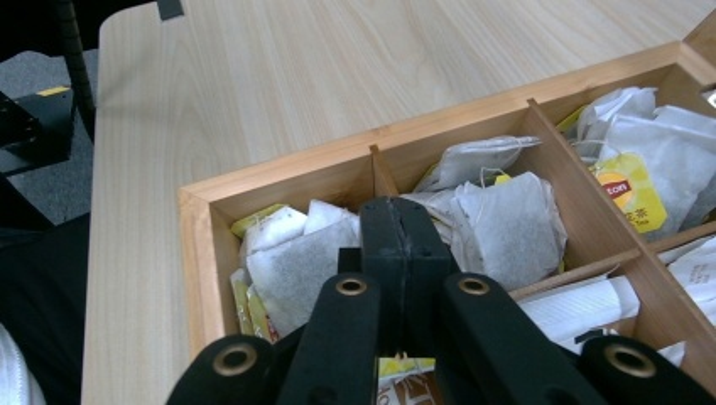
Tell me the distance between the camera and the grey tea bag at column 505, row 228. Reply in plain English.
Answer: Estimated at 12.7 centimetres.
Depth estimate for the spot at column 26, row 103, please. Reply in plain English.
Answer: I'd estimate 115.2 centimetres.
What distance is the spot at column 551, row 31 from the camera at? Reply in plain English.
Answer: Close to 28.4 centimetres.
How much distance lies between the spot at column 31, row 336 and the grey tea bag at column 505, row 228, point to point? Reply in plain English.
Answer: ~29.5 centimetres
